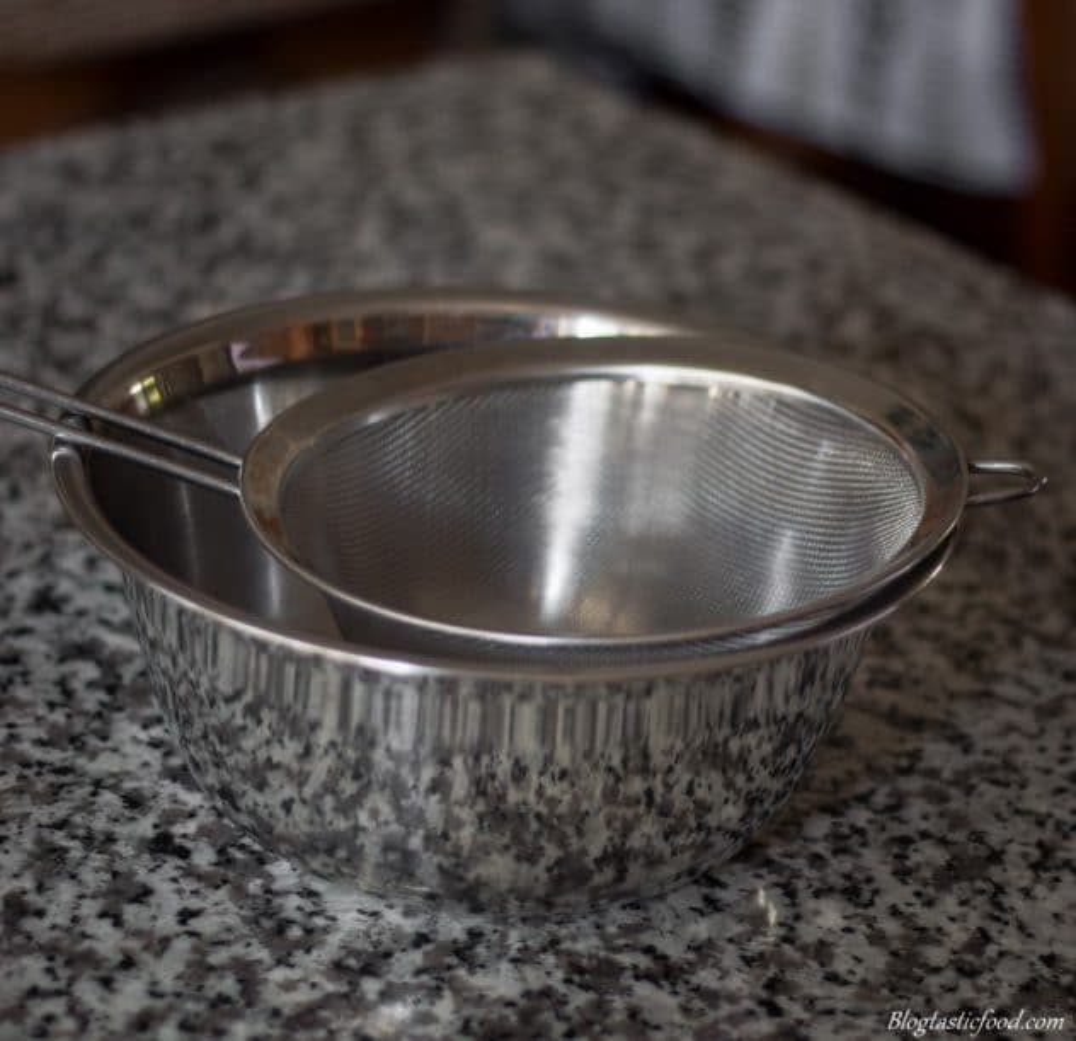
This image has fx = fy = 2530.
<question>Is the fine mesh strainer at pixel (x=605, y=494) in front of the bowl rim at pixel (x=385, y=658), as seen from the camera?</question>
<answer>No</answer>
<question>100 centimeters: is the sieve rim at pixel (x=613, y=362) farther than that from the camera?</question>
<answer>No</answer>
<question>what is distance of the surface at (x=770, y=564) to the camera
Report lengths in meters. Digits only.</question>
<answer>0.721</answer>
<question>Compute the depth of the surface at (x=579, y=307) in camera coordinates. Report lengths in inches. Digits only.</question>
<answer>30.7</answer>
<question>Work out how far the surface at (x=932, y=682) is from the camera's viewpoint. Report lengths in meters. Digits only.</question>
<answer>0.751</answer>
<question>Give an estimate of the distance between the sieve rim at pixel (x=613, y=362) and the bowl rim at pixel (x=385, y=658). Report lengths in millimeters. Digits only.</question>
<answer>181</answer>
